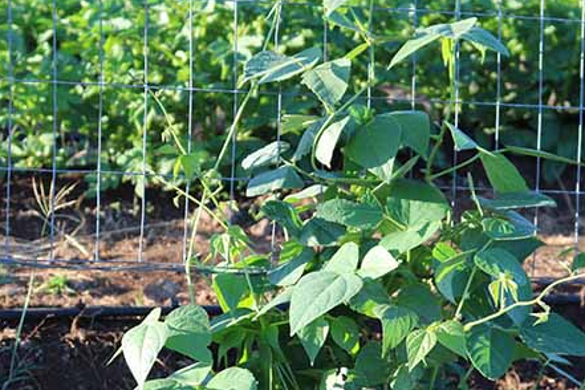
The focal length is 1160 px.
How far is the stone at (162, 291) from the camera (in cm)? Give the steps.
Edges: (142, 291), (181, 291)
Physical size: about 10.7 cm
Size in the image = 181 - 142 = 39 px
Depth = focal length * physical size / size in the image = 1160 * 10.7 / 39 = 318.3 cm
